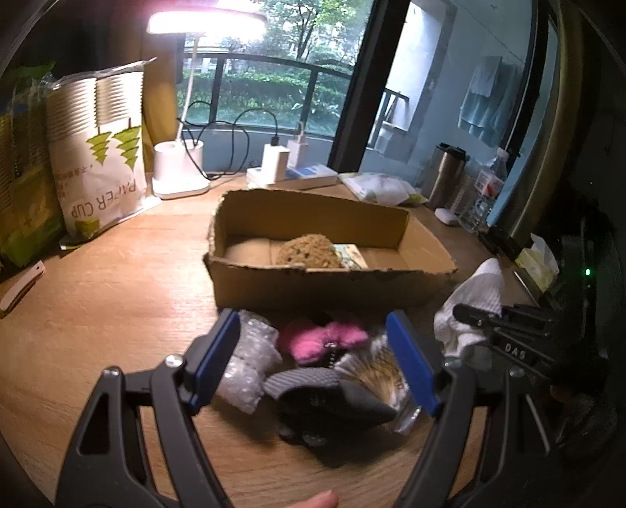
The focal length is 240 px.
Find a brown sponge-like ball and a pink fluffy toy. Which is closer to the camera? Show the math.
Brown sponge-like ball: pixel (308, 255), depth ≈ 23.1 cm
Pink fluffy toy: pixel (324, 338), depth ≈ 18.2 cm
Comparison: 18.2 < 23.1
Closer: pink fluffy toy
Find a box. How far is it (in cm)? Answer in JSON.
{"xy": [313, 289], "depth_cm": 21.0}
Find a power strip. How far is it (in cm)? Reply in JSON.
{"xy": [294, 176], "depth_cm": 44.2}
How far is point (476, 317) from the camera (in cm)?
18.7
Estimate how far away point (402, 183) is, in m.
0.522
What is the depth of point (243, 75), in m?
0.444
